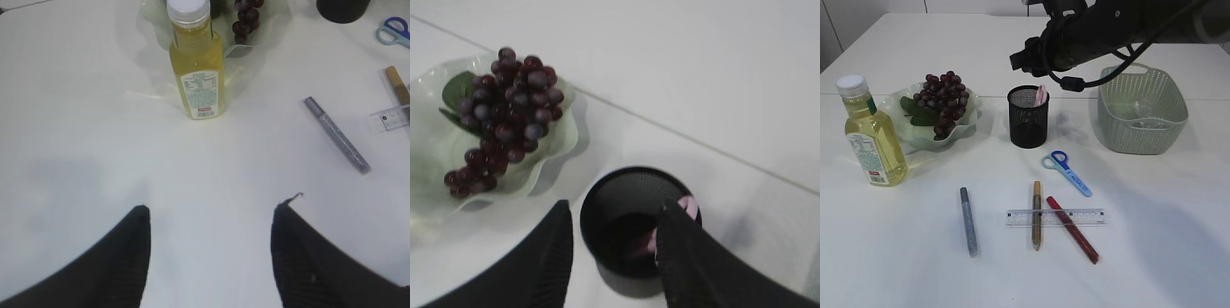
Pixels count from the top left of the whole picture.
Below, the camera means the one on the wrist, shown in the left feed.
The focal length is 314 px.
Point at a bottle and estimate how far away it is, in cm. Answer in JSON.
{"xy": [196, 61], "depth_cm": 33.5}
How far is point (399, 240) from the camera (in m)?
0.39
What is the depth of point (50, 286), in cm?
6.9
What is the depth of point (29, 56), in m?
0.52
